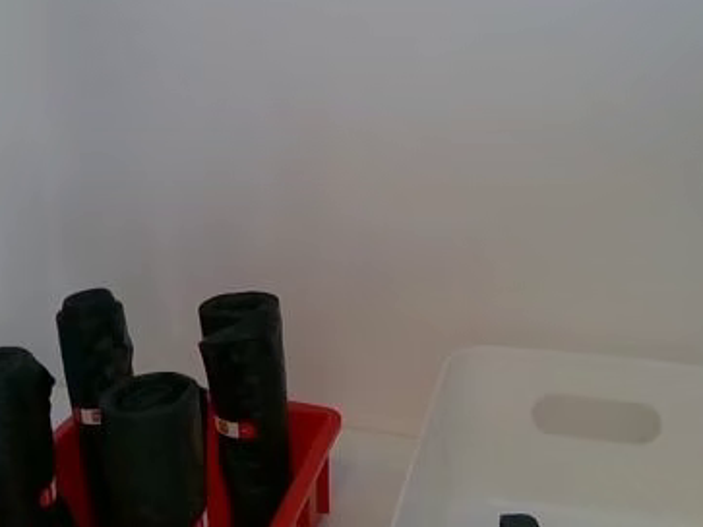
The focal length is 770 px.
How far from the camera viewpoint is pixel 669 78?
18.78 inches

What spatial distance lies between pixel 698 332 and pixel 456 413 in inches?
7.13

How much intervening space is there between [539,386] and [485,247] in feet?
0.350

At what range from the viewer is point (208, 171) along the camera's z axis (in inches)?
22.75

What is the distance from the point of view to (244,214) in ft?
1.912

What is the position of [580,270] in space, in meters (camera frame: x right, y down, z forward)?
(0.157, 0.005, 0.532)

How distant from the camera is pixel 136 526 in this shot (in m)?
0.338

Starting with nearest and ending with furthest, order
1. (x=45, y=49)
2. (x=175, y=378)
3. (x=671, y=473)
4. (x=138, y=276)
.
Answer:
(x=175, y=378) < (x=671, y=473) < (x=45, y=49) < (x=138, y=276)

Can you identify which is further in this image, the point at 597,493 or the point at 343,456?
the point at 343,456

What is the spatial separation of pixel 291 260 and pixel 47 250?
218 millimetres

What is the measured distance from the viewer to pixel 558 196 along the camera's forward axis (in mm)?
518

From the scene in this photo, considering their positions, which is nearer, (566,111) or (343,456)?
(566,111)

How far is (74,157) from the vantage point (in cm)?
60.2

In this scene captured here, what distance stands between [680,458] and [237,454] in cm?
27.8

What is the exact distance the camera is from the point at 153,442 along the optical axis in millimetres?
326

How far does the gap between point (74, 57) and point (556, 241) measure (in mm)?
378

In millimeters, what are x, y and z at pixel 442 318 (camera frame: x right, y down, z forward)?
(68, 42, 572)

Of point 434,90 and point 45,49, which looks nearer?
point 434,90

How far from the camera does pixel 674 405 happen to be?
0.473 meters

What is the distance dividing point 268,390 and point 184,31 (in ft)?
0.886

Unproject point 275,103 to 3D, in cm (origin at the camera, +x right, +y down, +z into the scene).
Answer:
(-5.4, -11.3, 54.7)

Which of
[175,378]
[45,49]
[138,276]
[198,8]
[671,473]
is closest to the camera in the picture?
[175,378]

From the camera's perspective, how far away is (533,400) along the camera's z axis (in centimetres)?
49.8
